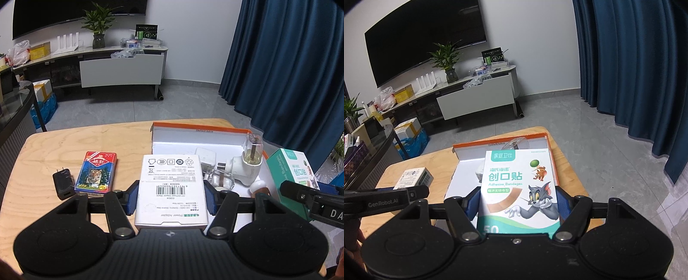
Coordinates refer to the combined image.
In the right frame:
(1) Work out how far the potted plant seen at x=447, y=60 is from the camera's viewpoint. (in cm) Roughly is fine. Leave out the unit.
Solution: 114
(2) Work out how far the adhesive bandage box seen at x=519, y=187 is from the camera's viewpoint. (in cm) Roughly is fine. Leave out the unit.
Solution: 13
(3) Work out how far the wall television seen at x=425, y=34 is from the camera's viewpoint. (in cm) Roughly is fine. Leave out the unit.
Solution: 107
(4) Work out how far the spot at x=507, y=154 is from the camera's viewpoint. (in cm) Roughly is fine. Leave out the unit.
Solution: 16
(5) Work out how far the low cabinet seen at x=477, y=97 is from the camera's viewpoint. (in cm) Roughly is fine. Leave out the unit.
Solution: 118
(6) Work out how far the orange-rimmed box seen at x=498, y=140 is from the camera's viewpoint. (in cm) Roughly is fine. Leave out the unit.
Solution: 37
